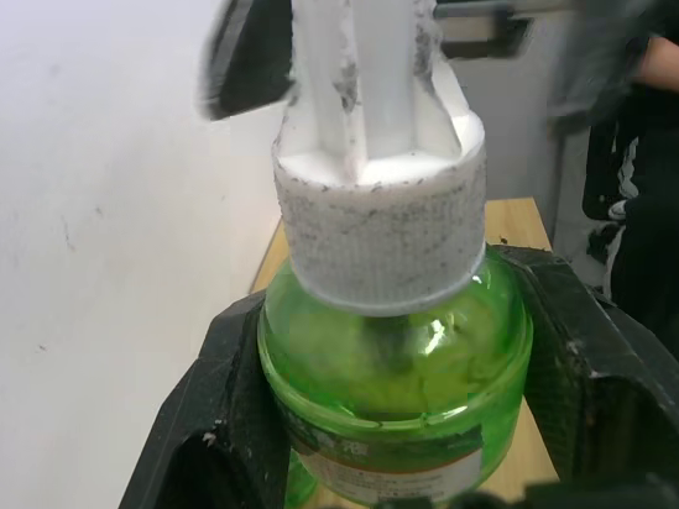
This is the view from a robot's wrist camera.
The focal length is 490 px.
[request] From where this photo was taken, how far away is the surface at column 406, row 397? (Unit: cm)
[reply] Looking through the camera, the surface at column 406, row 397 is about 6.4 cm away.
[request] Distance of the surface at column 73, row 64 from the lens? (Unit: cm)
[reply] The surface at column 73, row 64 is at a depth of 28.4 cm.
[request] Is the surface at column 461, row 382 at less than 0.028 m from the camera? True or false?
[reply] false
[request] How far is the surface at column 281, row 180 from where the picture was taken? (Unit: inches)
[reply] The z-distance from the camera to the surface at column 281, row 180 is 2.5 in.
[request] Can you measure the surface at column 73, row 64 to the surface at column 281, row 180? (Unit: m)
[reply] The vector from the surface at column 73, row 64 to the surface at column 281, row 180 has a length of 0.285 m.
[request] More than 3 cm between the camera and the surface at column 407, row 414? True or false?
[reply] true
